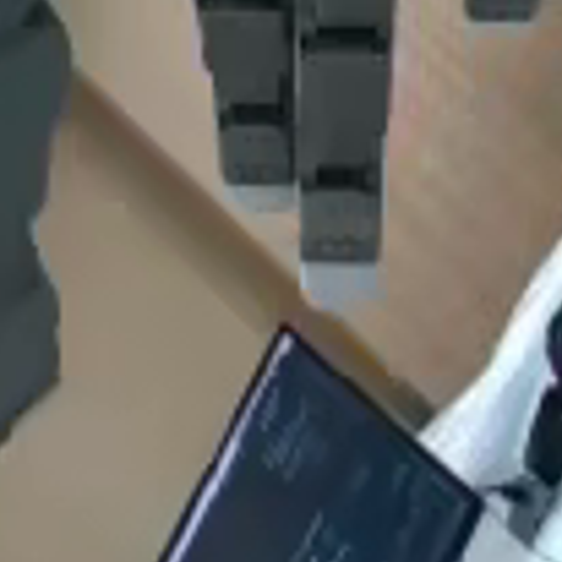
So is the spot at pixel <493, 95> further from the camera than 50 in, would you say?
yes
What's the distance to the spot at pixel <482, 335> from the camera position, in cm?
The depth is 260.5 cm.
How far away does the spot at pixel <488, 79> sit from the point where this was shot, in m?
Roughly 2.911 m from the viewpoint.
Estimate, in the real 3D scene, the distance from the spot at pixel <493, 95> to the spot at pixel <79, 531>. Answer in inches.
My estimate is 76.5 in.
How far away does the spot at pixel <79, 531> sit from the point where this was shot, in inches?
Looks like 104.7 in.
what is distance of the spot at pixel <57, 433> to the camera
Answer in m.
Around 2.716 m.
